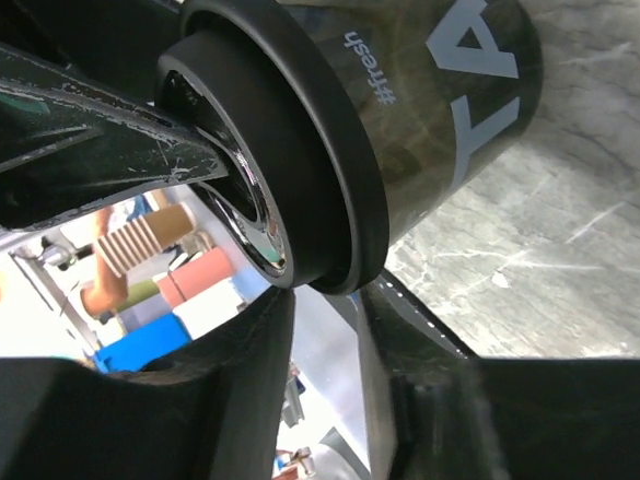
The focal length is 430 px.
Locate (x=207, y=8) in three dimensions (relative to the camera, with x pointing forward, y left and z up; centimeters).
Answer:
(9.8, 2.6, 5.3)

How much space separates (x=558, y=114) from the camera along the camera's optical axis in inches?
5.59

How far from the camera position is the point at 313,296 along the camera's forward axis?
48.2 centimetres

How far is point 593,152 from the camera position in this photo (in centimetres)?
13.8

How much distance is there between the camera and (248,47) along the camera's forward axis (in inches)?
3.73

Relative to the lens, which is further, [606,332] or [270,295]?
[606,332]

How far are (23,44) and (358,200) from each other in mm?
140

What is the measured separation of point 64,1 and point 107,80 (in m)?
0.029

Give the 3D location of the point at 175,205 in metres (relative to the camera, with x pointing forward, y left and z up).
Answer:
(0.949, 0.314, 0.077)

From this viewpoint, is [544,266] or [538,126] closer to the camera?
[538,126]

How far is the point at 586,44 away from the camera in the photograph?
12.3 cm

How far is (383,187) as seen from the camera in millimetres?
96

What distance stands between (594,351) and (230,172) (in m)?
0.169

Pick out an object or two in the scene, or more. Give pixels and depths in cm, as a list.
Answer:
- cup [452, 83]: 11.1 cm

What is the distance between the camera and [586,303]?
0.562 ft

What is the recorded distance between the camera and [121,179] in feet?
0.437

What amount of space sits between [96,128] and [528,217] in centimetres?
16.0
